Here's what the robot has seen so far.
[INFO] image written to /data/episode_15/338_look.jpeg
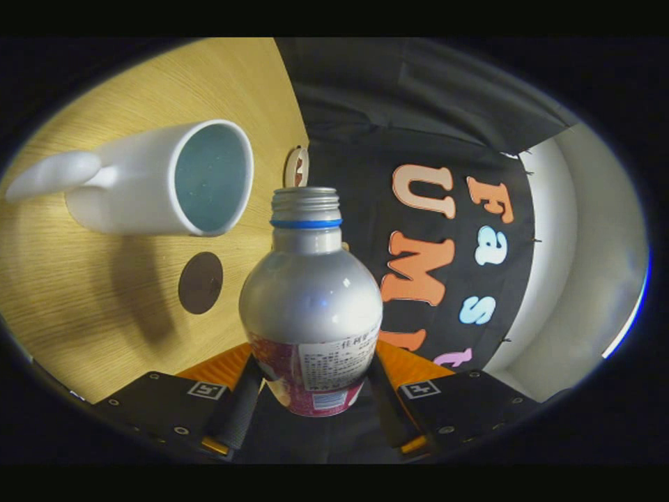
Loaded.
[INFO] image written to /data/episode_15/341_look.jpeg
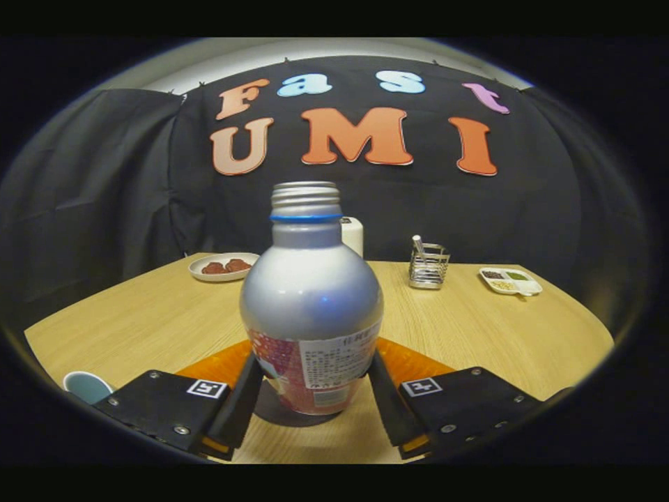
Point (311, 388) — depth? 98 millimetres
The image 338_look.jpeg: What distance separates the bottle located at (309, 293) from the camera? 86 millimetres
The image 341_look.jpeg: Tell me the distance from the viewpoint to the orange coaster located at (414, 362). 104 millimetres
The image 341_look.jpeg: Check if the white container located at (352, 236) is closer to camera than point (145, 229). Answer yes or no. yes
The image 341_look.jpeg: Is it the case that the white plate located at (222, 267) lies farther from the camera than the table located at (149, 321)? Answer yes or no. yes
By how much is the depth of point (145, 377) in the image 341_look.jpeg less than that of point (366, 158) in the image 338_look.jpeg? 856 millimetres
